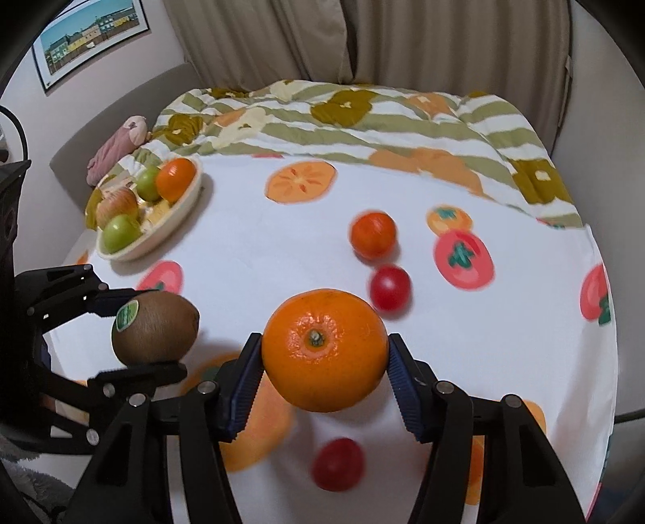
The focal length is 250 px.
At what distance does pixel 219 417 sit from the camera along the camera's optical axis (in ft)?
0.213

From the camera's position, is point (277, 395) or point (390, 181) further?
point (390, 181)

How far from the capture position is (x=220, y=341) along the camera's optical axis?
17.9cm

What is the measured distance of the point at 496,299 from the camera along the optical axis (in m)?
0.162

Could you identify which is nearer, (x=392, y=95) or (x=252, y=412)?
(x=252, y=412)

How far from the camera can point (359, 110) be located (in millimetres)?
676

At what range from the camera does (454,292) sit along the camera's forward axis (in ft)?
0.564

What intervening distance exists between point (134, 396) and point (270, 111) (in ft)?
3.429

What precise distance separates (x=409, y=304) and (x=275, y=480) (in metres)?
0.158

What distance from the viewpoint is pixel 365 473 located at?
116 mm

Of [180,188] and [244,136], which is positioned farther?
[244,136]

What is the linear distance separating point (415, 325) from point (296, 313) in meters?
0.102

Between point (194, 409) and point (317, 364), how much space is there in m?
0.047

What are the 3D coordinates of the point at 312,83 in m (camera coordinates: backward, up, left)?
(-0.885, 0.885, 0.047)

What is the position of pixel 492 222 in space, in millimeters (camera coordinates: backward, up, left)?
(-202, 53, -170)

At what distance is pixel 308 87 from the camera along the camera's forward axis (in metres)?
0.884

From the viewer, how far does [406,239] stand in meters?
0.205

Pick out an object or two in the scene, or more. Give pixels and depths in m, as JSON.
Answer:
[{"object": "orange", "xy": [324, 355], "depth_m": 0.088}, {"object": "bowl", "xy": [177, 220], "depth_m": 0.248}]
